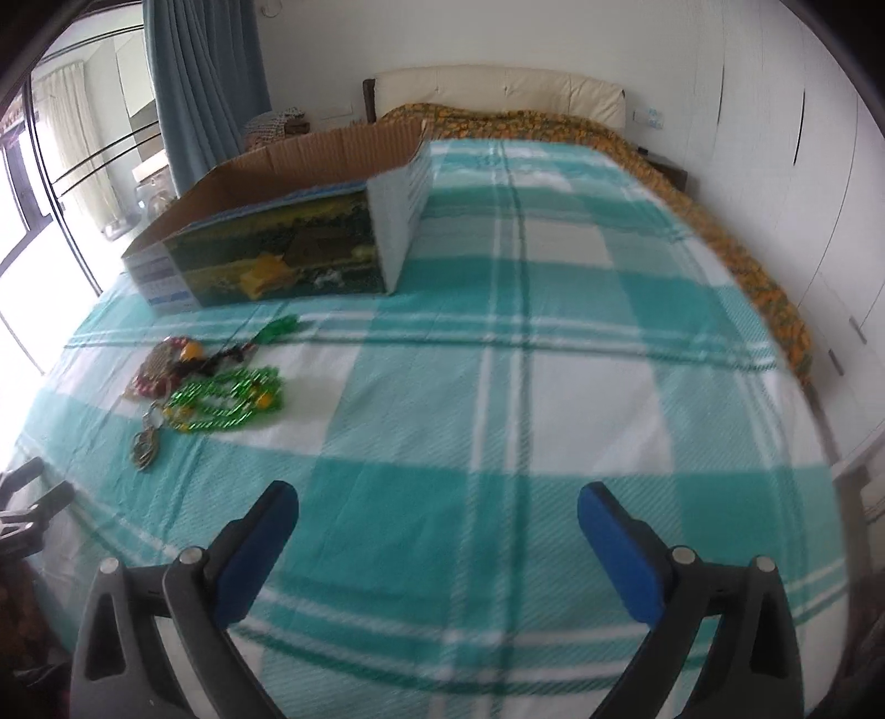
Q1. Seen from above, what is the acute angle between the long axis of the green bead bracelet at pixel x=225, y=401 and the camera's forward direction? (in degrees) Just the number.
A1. 89

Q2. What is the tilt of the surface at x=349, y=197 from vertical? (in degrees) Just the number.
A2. 0

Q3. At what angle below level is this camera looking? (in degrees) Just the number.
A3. 48

